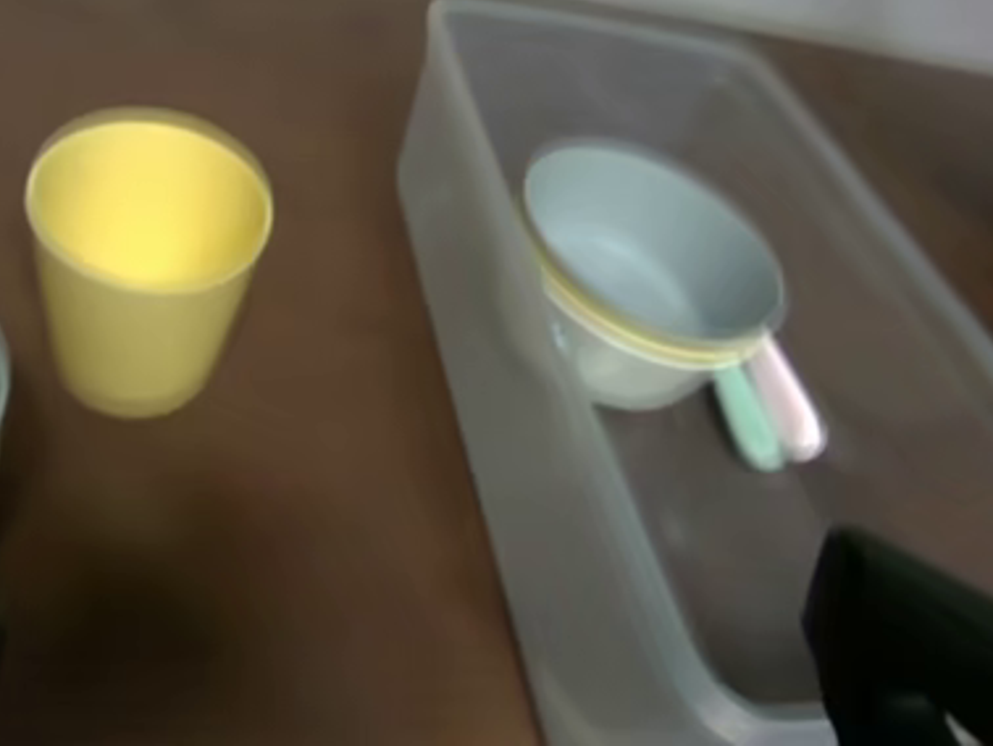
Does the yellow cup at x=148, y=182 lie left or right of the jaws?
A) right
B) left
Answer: B
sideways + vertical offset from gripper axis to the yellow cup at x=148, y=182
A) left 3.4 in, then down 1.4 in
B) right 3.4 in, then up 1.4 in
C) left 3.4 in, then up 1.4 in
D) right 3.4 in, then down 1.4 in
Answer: A
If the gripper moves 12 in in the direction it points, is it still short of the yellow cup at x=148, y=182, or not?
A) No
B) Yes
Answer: A
